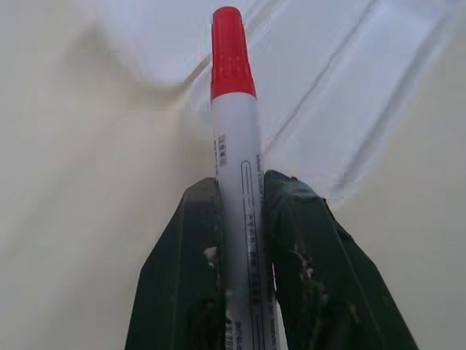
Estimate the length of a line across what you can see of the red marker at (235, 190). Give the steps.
Real size ≈ 1.1 cm
Endpoints: (219, 191), (262, 189)
Size in pixels = √((262 - 219)² + (191 - 189)²) = 43 px
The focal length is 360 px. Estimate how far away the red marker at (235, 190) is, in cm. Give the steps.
Distance = focal length × real size / size in pixels = 360 × 1.1 / 43 = 9.2 cm
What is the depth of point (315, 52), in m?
0.203
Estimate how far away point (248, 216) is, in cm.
8.8
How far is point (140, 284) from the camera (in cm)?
6.4
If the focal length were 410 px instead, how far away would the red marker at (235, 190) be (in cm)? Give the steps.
Distance = focal length × real size / size in pixels = 410 × 1.1 / 43 = 10.5 cm
